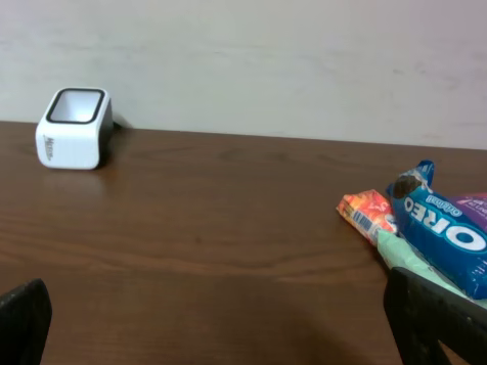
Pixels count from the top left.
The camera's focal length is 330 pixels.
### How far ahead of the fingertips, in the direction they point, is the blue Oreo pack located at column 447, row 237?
Roughly 17.8 centimeters.

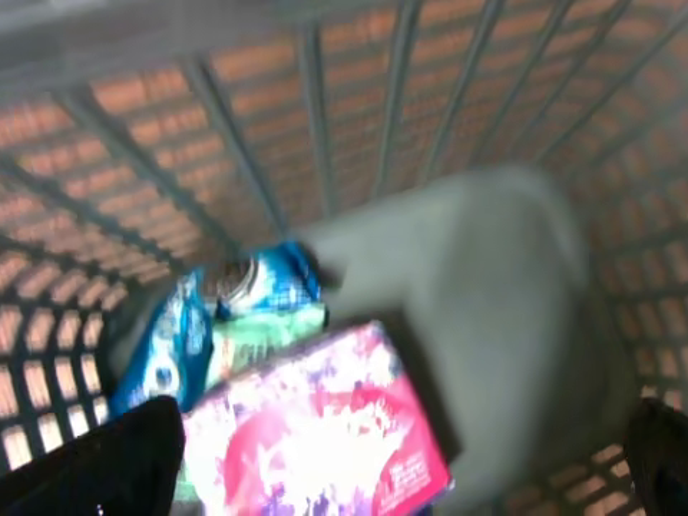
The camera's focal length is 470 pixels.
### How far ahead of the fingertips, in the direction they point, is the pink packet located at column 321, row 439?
Roughly 11.8 centimeters.

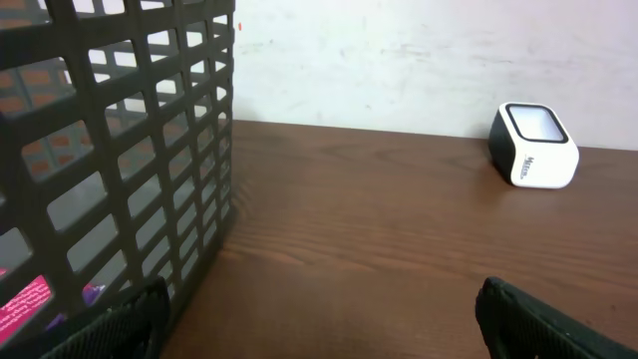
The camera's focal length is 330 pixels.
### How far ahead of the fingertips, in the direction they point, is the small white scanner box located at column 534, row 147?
Roughly 33.3 centimeters.

